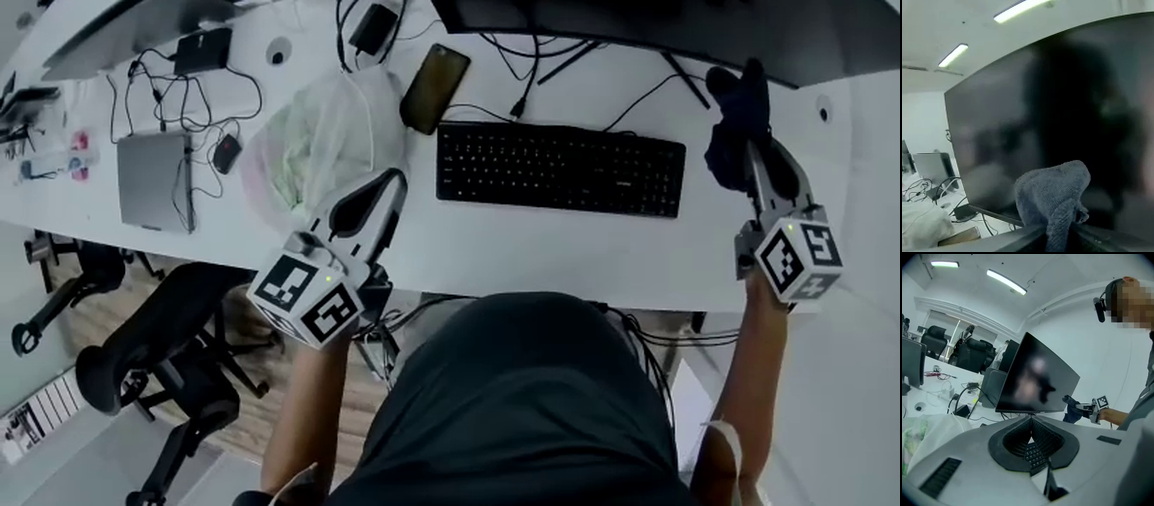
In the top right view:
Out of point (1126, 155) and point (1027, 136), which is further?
point (1027, 136)

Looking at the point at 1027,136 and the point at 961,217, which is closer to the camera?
the point at 1027,136

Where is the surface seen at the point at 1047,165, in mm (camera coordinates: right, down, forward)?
(31, 63, 228)

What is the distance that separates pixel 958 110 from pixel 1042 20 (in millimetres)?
3190

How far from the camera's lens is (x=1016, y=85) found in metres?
0.246

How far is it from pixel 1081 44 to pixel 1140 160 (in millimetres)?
168

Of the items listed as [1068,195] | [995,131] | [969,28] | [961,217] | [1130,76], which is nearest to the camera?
[1068,195]

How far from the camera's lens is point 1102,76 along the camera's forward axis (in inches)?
6.46

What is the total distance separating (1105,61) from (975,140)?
0.301 metres

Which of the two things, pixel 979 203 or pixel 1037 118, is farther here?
pixel 979 203

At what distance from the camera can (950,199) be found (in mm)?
753

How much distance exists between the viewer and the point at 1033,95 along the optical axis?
0.228 m

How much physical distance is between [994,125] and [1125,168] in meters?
0.239

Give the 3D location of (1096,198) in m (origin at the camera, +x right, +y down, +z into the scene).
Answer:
(0.098, 0.106, 0.182)

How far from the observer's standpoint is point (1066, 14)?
8.144 feet

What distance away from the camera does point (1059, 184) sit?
10.6 cm

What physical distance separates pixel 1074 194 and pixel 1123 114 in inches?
4.66

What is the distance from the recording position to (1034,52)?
21.9 centimetres

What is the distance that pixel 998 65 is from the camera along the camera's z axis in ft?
0.874

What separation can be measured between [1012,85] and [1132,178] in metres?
0.234

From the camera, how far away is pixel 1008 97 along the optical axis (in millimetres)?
260

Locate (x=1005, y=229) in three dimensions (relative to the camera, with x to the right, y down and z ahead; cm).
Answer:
(-9.2, 34.1, 42.7)

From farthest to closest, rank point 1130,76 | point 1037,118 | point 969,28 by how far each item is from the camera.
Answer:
point 969,28, point 1037,118, point 1130,76
